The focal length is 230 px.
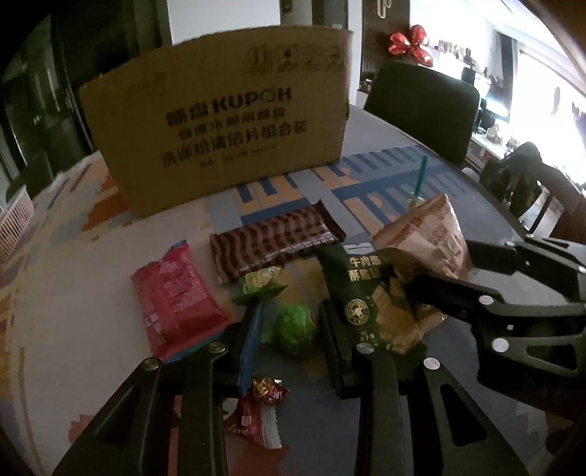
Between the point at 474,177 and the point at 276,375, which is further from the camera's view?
the point at 474,177

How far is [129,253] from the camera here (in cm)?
17.0

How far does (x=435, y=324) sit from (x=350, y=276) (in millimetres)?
67

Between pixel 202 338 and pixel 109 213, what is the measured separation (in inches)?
8.71

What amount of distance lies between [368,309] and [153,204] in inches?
8.15

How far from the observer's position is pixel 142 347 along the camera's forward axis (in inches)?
4.66

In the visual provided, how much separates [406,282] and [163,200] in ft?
0.711

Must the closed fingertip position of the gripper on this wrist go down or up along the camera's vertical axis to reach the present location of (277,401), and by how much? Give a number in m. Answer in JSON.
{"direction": "down", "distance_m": 0.044}

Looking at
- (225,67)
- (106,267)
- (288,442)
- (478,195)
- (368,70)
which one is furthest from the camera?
(368,70)

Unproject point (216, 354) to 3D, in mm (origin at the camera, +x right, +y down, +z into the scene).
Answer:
(-27, 38, 72)

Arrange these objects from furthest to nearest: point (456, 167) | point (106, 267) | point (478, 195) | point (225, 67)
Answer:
point (456, 167), point (478, 195), point (106, 267), point (225, 67)

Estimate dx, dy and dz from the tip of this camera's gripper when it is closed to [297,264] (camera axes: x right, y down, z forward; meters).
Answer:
(0.005, -0.024, 0.027)

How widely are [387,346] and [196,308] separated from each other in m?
0.111

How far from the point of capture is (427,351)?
0.364ft

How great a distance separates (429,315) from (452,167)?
24.9cm

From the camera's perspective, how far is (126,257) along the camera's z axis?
0.549ft

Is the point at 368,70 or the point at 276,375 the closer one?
the point at 276,375

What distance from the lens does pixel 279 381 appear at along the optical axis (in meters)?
0.106

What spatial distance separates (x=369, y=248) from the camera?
13.7cm

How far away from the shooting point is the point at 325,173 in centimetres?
22.6

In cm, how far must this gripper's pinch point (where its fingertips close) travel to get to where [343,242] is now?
6.8

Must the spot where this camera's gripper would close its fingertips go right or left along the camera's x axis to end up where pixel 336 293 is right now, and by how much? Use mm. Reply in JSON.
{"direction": "right", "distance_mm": 25}

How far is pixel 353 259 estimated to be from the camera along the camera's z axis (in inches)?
5.04

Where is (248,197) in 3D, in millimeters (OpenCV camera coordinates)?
(-39, -49, 206)

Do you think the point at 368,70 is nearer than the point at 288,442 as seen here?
No

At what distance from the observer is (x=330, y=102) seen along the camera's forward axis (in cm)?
17.3

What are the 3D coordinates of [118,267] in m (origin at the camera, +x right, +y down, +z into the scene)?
(-0.156, 0.016, 0.161)
